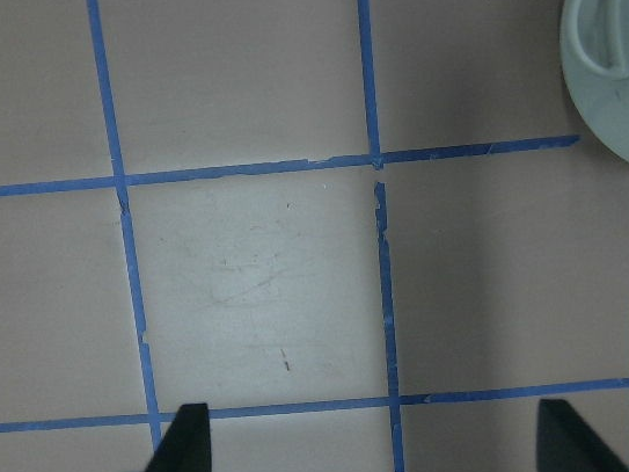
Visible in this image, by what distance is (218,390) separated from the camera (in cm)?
53.6

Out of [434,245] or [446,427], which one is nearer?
[434,245]

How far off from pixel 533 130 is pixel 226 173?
0.28 m

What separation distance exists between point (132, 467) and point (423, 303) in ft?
1.11

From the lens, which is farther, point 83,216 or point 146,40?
point 83,216

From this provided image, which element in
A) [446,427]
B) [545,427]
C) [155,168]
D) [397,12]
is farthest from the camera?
[446,427]

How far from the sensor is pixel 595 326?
0.51 meters

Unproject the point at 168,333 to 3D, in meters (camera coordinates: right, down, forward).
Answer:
(-0.141, 0.094, 0.527)

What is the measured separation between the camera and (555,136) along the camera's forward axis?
0.48 meters

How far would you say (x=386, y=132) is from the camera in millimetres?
482

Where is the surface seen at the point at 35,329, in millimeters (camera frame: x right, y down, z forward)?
(-272, 91, 532)

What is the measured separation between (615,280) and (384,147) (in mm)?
252

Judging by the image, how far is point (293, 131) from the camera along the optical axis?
19.10 inches

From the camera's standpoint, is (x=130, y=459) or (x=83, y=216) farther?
(x=130, y=459)

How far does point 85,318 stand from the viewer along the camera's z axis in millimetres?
528

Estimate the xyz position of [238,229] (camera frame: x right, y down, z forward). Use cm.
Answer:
(-7.1, -0.7, 50.4)

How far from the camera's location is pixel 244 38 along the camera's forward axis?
472 millimetres

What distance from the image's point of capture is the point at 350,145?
486 mm

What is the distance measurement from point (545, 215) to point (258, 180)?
0.27 metres

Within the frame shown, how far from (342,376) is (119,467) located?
24.7cm

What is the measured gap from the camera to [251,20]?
46.9cm

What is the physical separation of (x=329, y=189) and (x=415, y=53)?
0.466 ft

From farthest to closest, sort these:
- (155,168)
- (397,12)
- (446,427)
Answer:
(446,427)
(155,168)
(397,12)
